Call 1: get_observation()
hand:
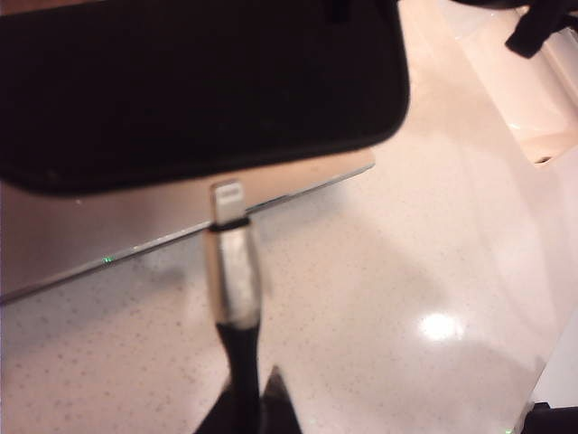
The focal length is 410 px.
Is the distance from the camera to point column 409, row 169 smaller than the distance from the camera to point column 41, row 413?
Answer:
no
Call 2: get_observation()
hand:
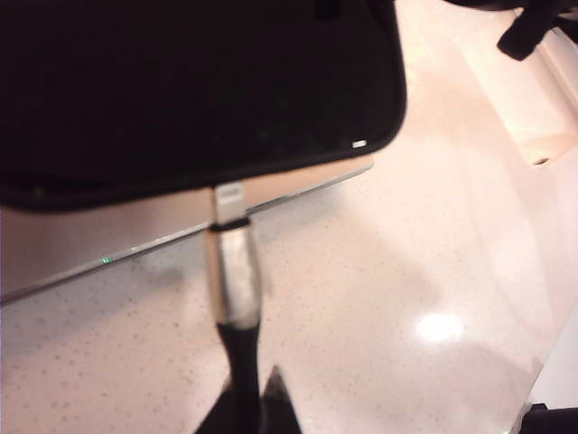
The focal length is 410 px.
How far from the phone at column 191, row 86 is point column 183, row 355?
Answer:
Roughly 13.4 centimetres.
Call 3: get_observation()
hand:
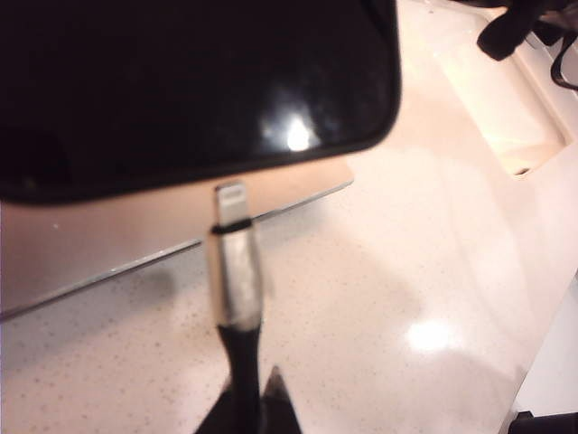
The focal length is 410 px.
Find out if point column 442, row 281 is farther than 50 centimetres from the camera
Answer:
no
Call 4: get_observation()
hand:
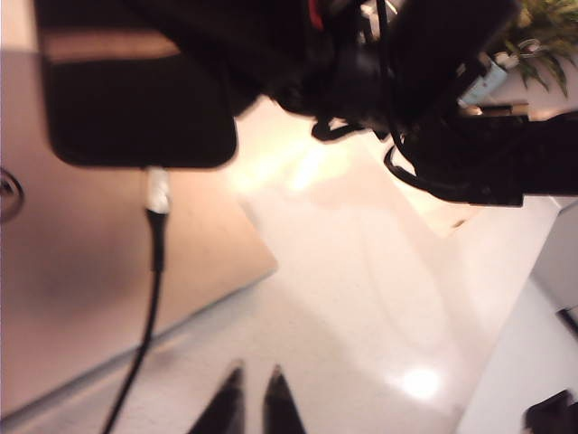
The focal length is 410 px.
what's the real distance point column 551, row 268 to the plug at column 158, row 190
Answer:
Around 250.0 centimetres, point to point.
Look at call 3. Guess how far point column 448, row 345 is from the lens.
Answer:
It's 29.2 centimetres away.
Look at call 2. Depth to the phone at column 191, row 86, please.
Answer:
6.3 centimetres.
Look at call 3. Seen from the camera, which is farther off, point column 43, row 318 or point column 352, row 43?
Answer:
It would be point column 43, row 318.
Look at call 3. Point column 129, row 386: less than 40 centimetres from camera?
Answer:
yes
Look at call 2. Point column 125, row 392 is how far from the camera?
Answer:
Close to 15.1 centimetres.
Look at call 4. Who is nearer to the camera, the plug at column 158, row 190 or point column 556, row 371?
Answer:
Pretty sure it's the plug at column 158, row 190.
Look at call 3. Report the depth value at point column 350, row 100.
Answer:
Around 7.9 centimetres.
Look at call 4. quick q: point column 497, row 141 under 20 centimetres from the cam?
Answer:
no
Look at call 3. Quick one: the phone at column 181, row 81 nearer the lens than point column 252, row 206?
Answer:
yes
